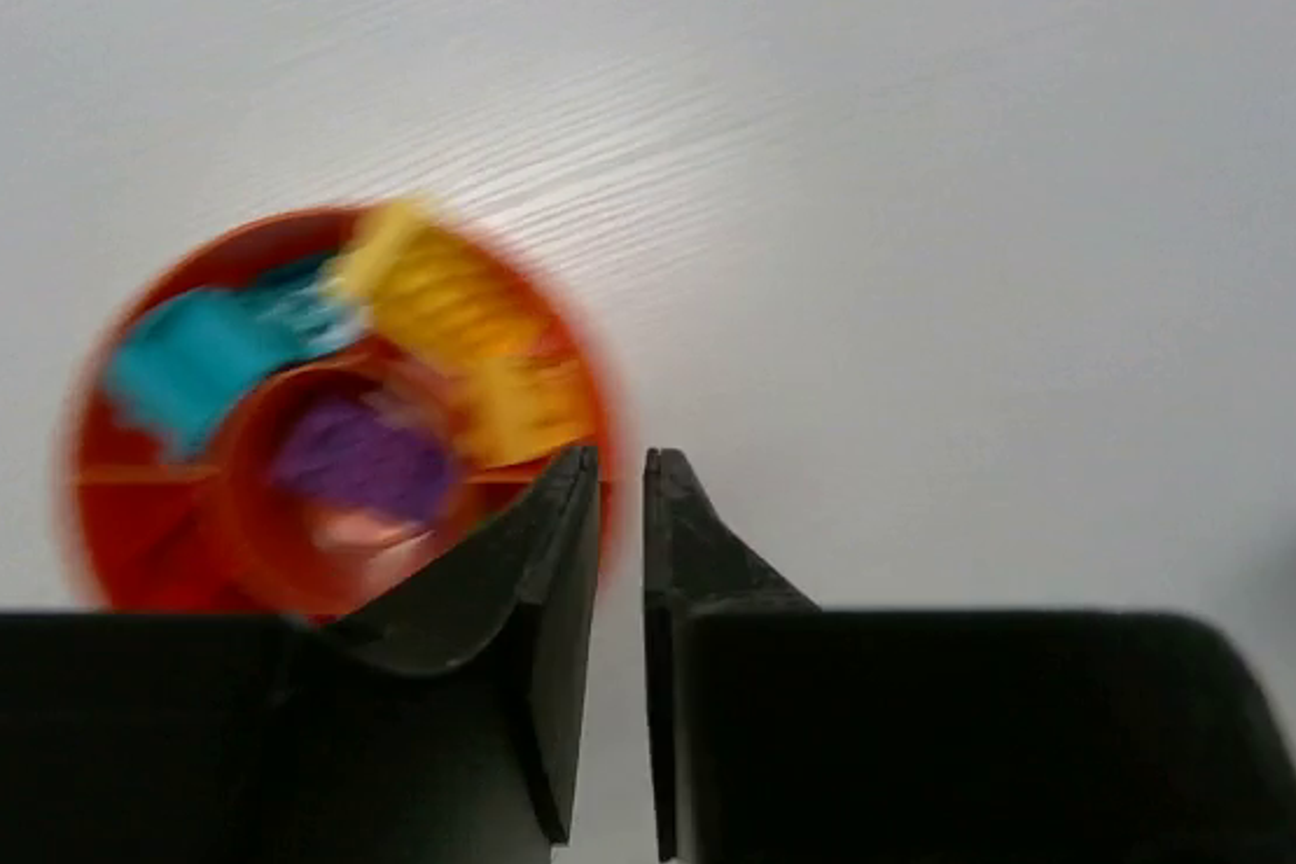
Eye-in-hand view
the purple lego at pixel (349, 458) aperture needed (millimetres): 26
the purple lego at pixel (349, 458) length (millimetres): 47
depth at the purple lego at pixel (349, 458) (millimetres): 261
